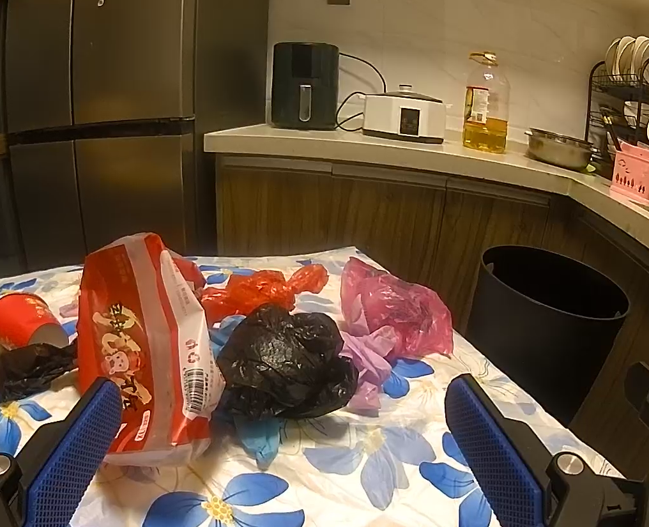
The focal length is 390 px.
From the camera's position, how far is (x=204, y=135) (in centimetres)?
98.2

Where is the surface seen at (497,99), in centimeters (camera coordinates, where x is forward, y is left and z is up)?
(115.9, -59.4, 54.6)

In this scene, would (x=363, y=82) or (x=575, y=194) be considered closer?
(x=575, y=194)

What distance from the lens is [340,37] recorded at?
1338 mm

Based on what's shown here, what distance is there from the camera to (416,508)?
24.1cm

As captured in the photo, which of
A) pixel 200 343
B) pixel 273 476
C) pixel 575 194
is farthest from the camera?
pixel 575 194

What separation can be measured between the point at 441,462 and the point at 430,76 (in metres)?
1.409

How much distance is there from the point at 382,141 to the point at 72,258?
0.995 m

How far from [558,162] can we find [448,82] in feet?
1.662

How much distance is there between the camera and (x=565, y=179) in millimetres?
872

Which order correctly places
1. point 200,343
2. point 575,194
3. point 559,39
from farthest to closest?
1. point 559,39
2. point 575,194
3. point 200,343

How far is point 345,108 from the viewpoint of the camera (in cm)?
136.5

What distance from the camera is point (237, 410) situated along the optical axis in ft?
0.856

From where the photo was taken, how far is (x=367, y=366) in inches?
13.35

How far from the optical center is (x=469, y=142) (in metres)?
1.238

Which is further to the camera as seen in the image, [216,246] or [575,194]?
[216,246]

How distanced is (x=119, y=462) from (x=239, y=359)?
0.115m

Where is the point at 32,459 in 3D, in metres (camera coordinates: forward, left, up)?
(0.060, 0.062, -0.043)

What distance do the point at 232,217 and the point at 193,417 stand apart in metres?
0.927

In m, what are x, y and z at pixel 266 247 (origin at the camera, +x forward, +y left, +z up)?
(1.104, 0.162, 0.045)

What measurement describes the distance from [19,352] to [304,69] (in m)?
1.186

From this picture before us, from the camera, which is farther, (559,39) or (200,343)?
(559,39)

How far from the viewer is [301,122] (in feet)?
3.970
